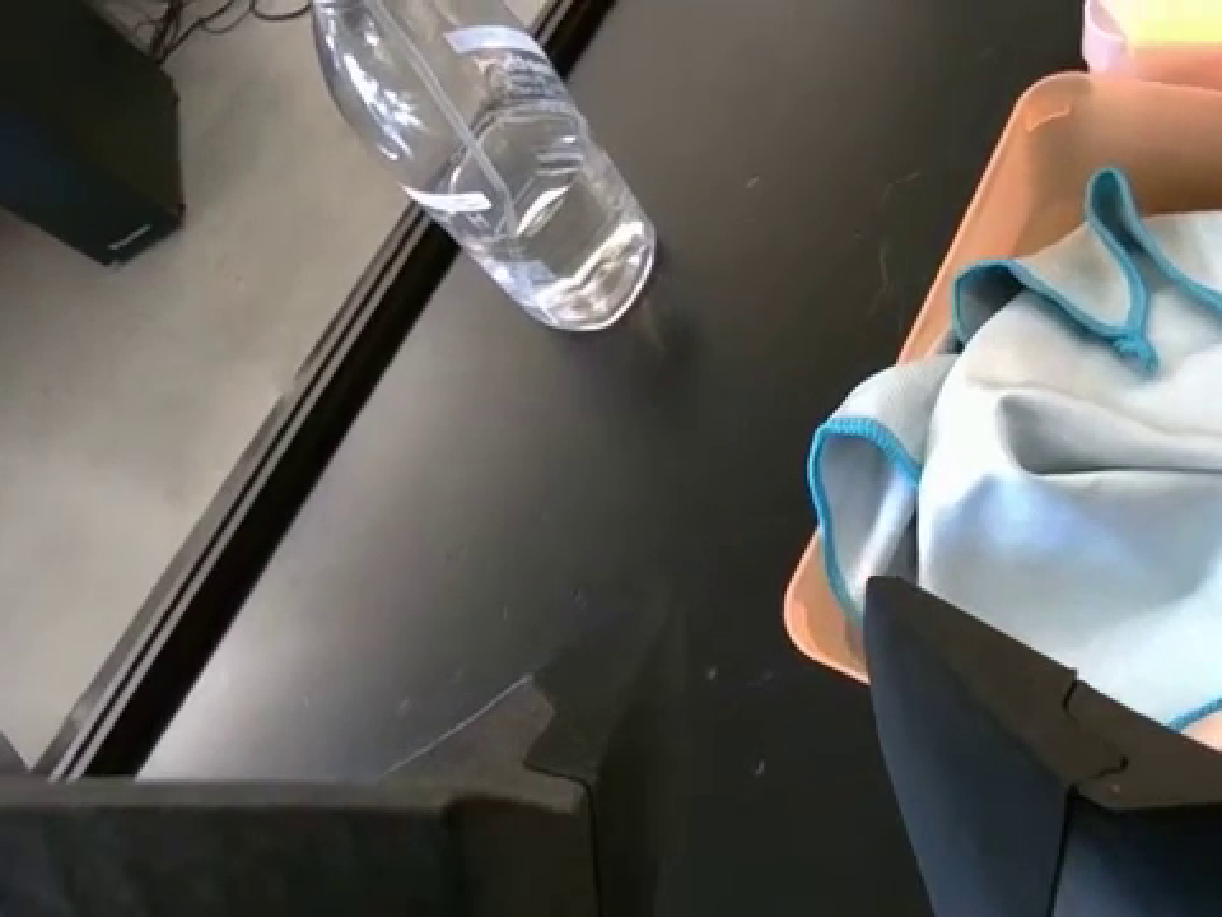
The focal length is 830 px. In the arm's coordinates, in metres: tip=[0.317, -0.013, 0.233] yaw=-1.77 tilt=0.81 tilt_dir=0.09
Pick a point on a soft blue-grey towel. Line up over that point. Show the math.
Soft blue-grey towel: at (1159, 475)
Where the gripper would land: (907, 757)
Error right in the image ≈ 0.087 m
Error up in the image ≈ 0.069 m
Image right, in the arm's axes = (cos(yaw), sin(yaw)) = (cos(-1.77), sin(-1.77)) = (-0.198, -0.980)
Image up, in the arm's axes = (-sin(yaw), cos(yaw)) = (0.980, -0.198)
Move = error right · image right + error up · image up = 0.087 · (-0.198, -0.980) + 0.069 · (0.980, -0.198) = (0.050, -0.099) m
Goal = tip + move = (0.317, -0.013) + (0.050, -0.099) = (0.367, -0.112) m
Distance to move = √(0.050² + (-0.099)²) = 0.111 m
Already lined up (within 0.02 m)? 0.111 ≥ 0.02, so no
